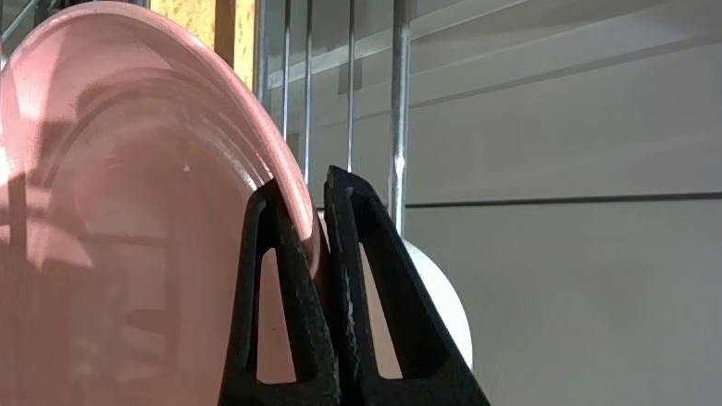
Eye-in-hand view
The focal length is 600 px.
- i need the depth for the point at x=529, y=142
[A] 703mm
[B] 186mm
[C] 362mm
[D] 96mm
- C
- how far away is the point at x=515, y=194 from the camera in this shot
[A] 368mm
[B] 556mm
[C] 243mm
[D] 841mm
- A
- How far away from the viewer does the point at x=479, y=154 sit?
[A] 2875mm
[B] 756mm
[C] 1475mm
[D] 388mm
- D
- 220mm: is the point at x=570, y=221 farther than that from the camera?
[A] Yes
[B] No
- A
- Please tell me the depth of the point at x=614, y=125 as seen from the camera.
[A] 166mm
[B] 326mm
[C] 85mm
- B
